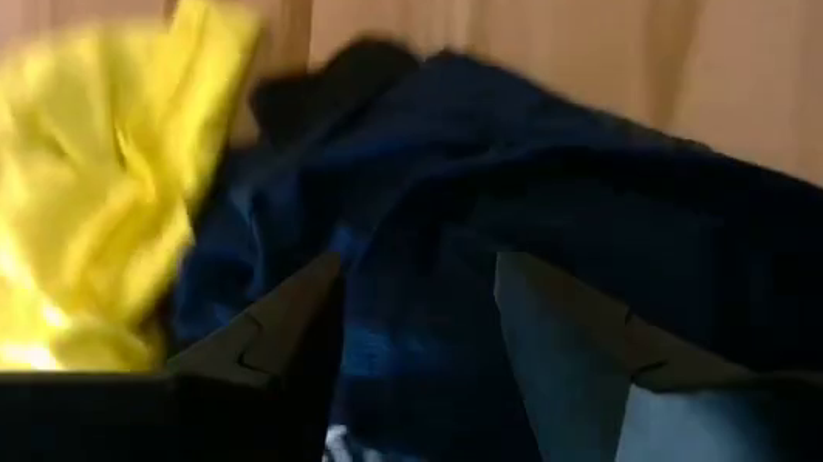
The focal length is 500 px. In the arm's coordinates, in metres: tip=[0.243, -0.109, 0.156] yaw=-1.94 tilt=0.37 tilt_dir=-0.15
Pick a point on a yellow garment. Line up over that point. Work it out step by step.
Yellow garment: at (84, 142)
Where the gripper would land: (426, 225)
Error right in the picture: about -0.179 m
Error up in the picture: about 0.046 m
Picture right, in the arm's axes = (cos(yaw), sin(yaw)) = (cos(-1.94), sin(-1.94)) = (-0.361, -0.933)
Picture up, in the arm's axes = (-sin(yaw), cos(yaw)) = (0.933, -0.361)
Move = error right * picture right + error up * picture up = -0.179 * (-0.361, -0.933) + 0.046 * (0.933, -0.361) = (0.108, 0.150) m
Goal = tip + move = (0.243, -0.109) + (0.108, 0.150) = (0.351, 0.041) m
Distance to move = sqrt(0.108^2 + 0.150^2) = 0.185 m
Already lined up (within 0.02 m)? 0.185 >= 0.02, so no
